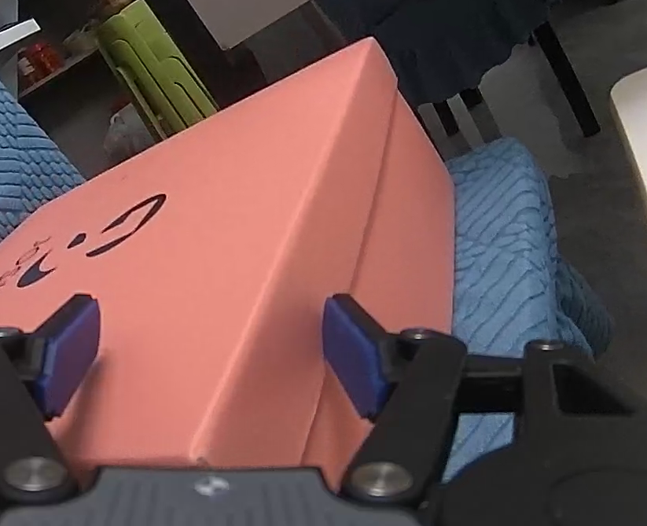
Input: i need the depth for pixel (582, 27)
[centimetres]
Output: It's 151.9 cm away.
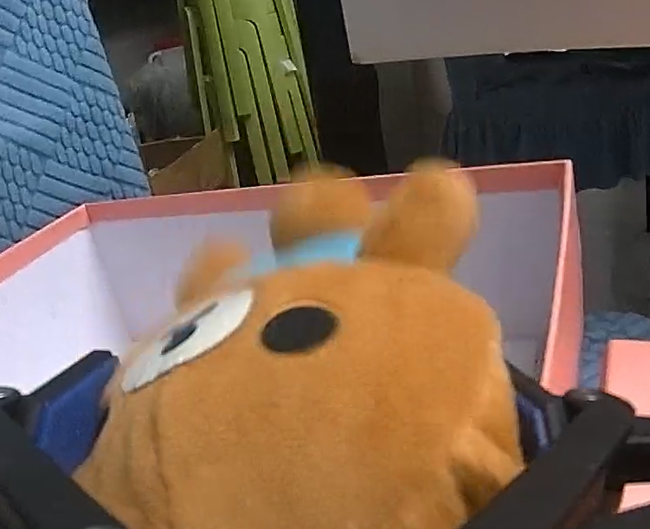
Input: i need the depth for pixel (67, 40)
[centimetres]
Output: It's 42.4 cm away.
